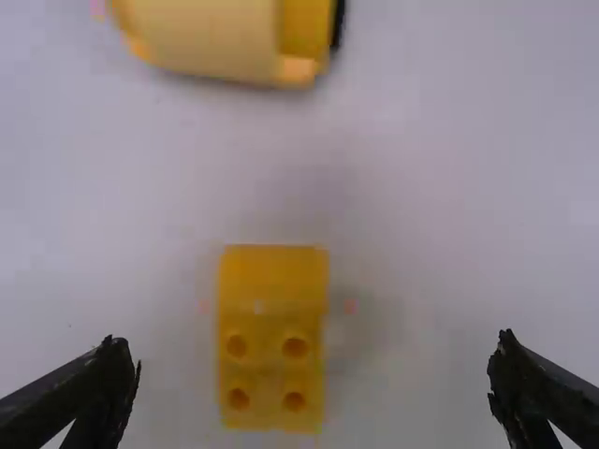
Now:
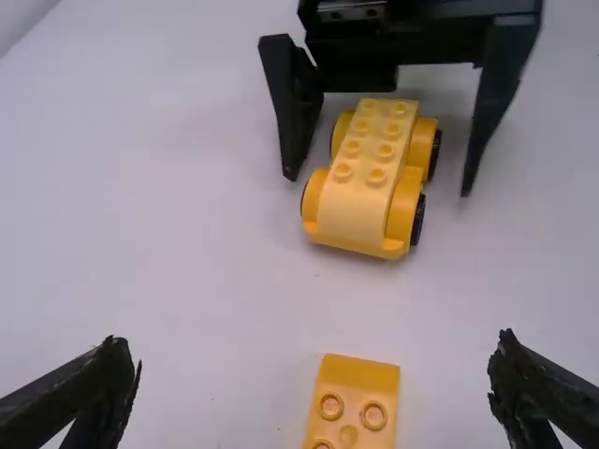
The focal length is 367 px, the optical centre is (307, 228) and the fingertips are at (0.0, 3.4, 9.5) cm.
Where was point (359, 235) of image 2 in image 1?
[235, 58]
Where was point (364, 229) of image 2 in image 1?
[240, 46]
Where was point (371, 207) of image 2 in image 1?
[242, 4]
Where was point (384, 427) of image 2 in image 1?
[307, 349]
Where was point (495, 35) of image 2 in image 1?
out of view
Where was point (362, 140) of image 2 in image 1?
out of view
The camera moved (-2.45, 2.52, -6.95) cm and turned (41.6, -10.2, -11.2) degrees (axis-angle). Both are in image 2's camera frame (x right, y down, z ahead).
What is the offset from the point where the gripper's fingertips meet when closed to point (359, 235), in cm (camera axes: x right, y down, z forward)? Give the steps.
Same point in image 1: (235, 58)
Lens distortion: small
Corrected for the turn = (235, 58) rotated by (-41.6, 10.2, 11.2) degrees = (312, 334)
Parallax in y = 334 - 235 = 99 px
Pixels from centre = 334 - 228 = 106 px
Depth = (focal length · move down - pixels from centre · move ahead) / parallax = (367 · 2.52 - 106 · (-6.95)) / 99 = (924.84 - (-736.7)) / 99 = 1661.54 / 99 = 16.8 cm
Right of the camera = (x - centre x) · depth / focal length = (359 - 307) · 16.8 / 367 = 2.4 cm
Down from the camera = (y - centre y) · depth / focal length = (235 - 228) · 16.8 / 367 = 0.3 cm
From the fingertips = (right, down, depth) - fingertips = (2.4, 0.3, 16.8) - (0.0, 3.4, 9.5) = (2.4, -3.1, 7.3) cm
Would the fingertips close on that exact spot? no
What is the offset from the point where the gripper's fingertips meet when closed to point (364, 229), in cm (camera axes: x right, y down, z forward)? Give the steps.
Same point in image 1: (240, 46)
Lens distortion: small
Corrected for the turn = (240, 46) rotated by (-41.6, 10.2, 11.2) degrees = (319, 325)
Parallax in y = 325 - 229 = 96 px
Pixels from centre = 325 - 228 = 97 px
Depth = (focal length · move down - pixels from centre · move ahead) / parallax = (367 · 2.52 - 97 · (-6.95)) / 96 = (924.84 - (-674.15)) / 96 = 1598.99 / 96 = 16.7 cm
Right of the camera = (x - centre x) · depth / focal length = (364 - 307) · 16.7 / 367 = 2.6 cm
Down from the camera = (y - centre y) · depth / focal length = (229 - 228) · 16.7 / 367 = 0.0 cm
From the fingertips = (right, down, depth) - fingertips = (2.6, 0.0, 16.7) - (0.0, 3.4, 9.5) = (2.6, -3.4, 7.2) cm
Would the fingertips close on that exact spot? no
